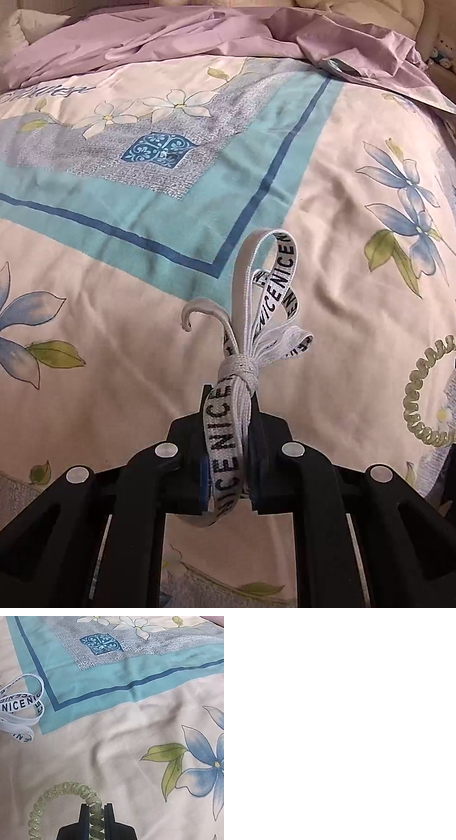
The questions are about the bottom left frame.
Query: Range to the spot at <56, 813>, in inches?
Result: 6.9 inches
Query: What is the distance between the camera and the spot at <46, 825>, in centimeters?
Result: 16.9 centimeters
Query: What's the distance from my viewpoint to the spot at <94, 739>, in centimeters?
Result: 22.8 centimeters
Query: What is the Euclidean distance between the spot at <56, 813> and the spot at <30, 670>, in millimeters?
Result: 237 millimeters
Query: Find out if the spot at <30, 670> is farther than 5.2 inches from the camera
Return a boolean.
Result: true
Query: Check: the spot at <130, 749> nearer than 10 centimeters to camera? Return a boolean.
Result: false
